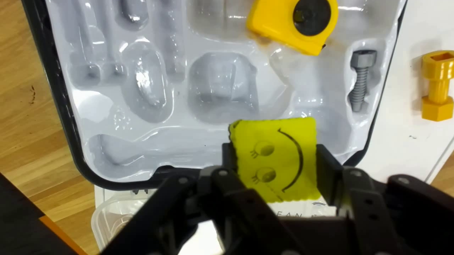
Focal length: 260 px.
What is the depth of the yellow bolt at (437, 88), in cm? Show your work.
Real size ~ 7.4 cm
Endpoints: (437, 51), (437, 121)
Size in pixels = 121 - 51 = 70 px
Depth = focal length * real size / size in pixels = 260 * 7.4 / 70 = 27.5 cm
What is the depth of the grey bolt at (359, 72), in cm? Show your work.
Real size ~ 4.9 cm
Endpoints: (351, 107), (366, 49)
Size in pixels = sqrt((366 - 351)**2 + (107 - 49)**2) = 60 px
Depth = focal length * real size / size in pixels = 260 * 4.9 / 60 = 21.2 cm
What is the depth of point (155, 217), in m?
0.093
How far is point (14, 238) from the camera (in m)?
1.513
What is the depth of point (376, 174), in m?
0.341
